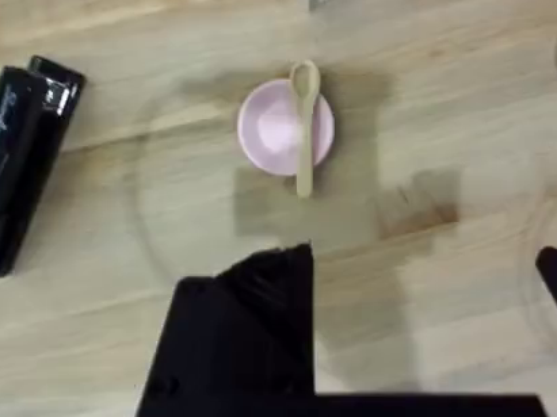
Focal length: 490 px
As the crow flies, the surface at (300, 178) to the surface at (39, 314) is 256 mm.
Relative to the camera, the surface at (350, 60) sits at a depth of 414 mm.
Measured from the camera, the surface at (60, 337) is 446 mm away.
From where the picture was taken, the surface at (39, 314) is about 444 mm away.
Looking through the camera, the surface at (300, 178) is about 413 mm away.
